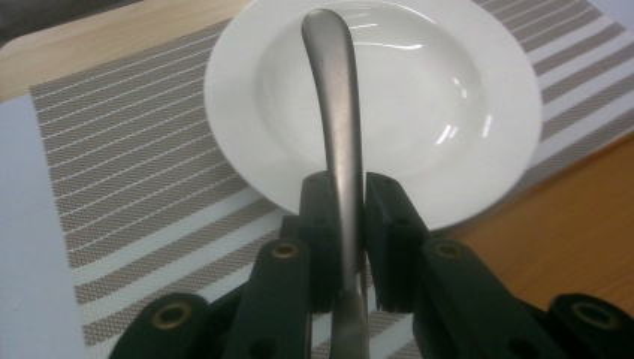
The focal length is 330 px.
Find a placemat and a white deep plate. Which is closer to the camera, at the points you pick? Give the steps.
Placemat: pixel (168, 223), depth: about 19.7 cm
White deep plate: pixel (450, 100), depth: about 22.6 cm
Compare the depths: 19.7 < 22.6
Closer: placemat
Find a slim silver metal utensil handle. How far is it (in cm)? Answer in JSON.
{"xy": [325, 27], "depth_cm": 10.7}
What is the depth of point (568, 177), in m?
0.208
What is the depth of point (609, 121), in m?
0.232
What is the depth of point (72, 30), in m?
0.268
